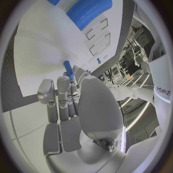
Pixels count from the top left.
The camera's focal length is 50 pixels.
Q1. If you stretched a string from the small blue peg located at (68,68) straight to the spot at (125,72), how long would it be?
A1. About 136.7 inches

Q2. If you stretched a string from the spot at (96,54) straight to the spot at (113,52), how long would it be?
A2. About 6.0 inches

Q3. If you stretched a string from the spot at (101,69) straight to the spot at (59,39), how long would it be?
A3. About 16.9 inches

